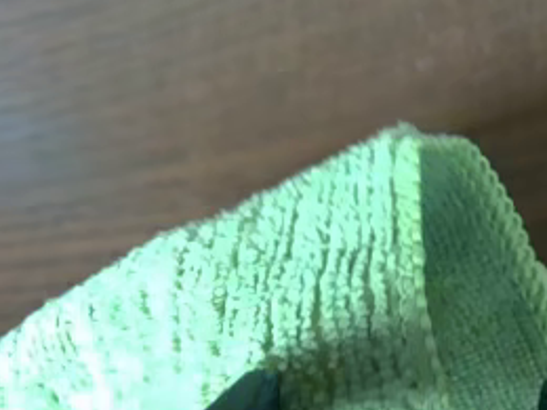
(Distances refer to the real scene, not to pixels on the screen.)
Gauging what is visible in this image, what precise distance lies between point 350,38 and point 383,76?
0.053ft

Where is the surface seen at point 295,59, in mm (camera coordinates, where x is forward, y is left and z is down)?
(182, -6, -39)

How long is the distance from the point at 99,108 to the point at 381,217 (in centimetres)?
13.9

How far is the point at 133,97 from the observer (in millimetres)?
212

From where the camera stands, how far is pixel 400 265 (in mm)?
97

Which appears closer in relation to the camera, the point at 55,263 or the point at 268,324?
the point at 268,324

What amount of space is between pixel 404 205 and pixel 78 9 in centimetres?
17.6

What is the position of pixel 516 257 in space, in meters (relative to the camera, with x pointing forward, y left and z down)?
(0.102, -0.038, 0.008)

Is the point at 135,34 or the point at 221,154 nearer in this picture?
the point at 221,154

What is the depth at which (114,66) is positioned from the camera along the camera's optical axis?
22.1cm

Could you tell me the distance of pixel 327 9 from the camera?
18.1 centimetres

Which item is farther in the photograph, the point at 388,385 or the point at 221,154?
the point at 221,154

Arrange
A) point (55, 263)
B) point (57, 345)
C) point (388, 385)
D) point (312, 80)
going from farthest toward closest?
point (55, 263)
point (312, 80)
point (57, 345)
point (388, 385)

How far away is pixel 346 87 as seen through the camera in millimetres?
170

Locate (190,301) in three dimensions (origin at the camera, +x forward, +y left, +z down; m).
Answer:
(0.123, 0.014, 0.016)

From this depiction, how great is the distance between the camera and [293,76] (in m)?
0.181

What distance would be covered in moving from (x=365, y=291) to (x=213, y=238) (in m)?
0.037

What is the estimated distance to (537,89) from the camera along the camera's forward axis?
141 mm

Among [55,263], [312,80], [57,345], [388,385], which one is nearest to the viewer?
[388,385]

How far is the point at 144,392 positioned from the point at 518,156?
0.087 metres

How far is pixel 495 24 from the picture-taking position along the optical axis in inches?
5.97

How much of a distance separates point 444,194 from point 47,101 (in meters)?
0.166

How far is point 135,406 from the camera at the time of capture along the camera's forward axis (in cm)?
13.0
